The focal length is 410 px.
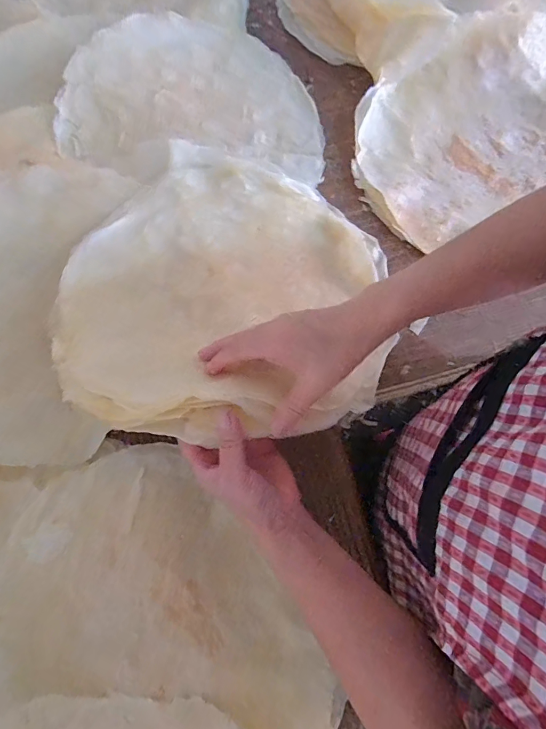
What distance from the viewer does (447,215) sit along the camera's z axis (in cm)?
51.1

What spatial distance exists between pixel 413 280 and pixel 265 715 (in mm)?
393

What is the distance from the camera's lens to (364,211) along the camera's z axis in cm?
52.6

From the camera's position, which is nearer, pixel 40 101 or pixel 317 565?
pixel 317 565

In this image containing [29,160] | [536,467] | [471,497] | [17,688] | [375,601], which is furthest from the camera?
[29,160]

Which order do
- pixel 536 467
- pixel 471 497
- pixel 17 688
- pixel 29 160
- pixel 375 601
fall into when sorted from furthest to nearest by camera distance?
pixel 29 160 → pixel 17 688 → pixel 375 601 → pixel 471 497 → pixel 536 467

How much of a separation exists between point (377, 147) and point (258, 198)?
0.599ft

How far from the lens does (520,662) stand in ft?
0.665

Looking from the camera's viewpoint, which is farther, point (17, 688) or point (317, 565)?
point (17, 688)

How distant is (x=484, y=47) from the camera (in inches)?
20.99

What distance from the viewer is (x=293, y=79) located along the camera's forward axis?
57.8 cm

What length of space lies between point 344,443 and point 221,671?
24.1 cm

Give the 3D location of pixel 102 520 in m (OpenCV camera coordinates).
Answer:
(-0.169, 0.155, 0.408)

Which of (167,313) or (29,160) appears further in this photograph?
(29,160)

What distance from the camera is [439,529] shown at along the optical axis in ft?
0.904

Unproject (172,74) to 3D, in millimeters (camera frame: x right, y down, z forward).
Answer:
(-135, -390, 553)

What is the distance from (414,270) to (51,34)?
0.615 m

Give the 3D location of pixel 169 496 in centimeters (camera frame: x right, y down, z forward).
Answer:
(-10.5, 13.3, 41.5)

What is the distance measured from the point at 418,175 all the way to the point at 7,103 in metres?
0.543

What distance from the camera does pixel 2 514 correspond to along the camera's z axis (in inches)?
16.45

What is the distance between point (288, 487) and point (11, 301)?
1.299 feet

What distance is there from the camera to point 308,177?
1.757 feet

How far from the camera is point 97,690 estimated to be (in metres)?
0.369
